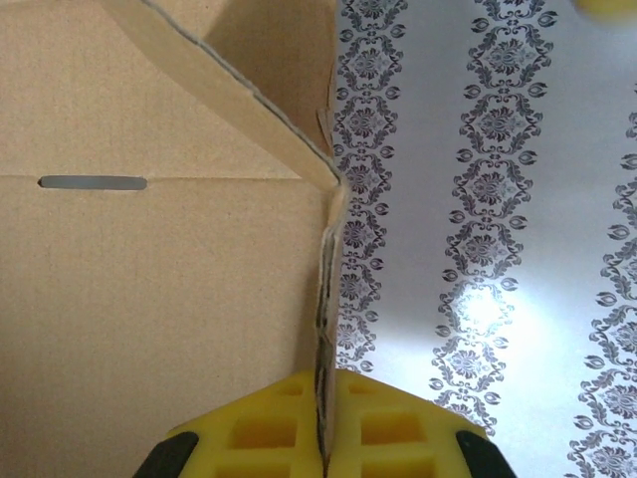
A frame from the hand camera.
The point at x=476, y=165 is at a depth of 37.5 cm.
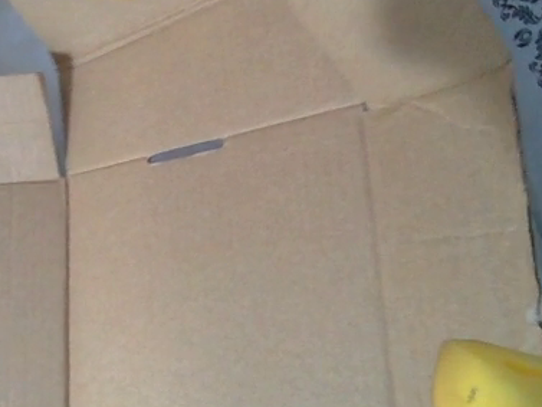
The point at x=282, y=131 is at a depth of 19.7 cm.
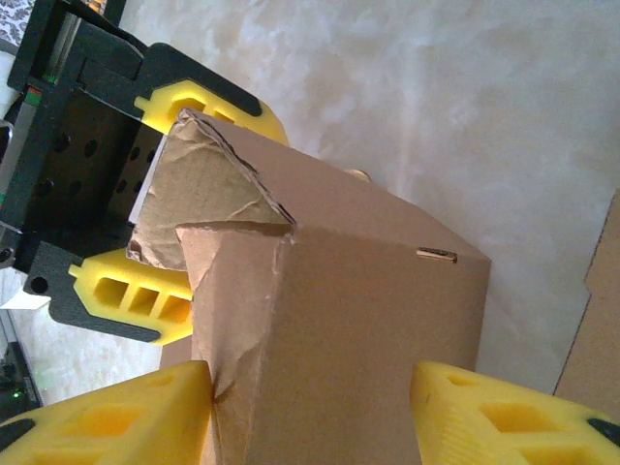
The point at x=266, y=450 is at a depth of 7.5 cm.
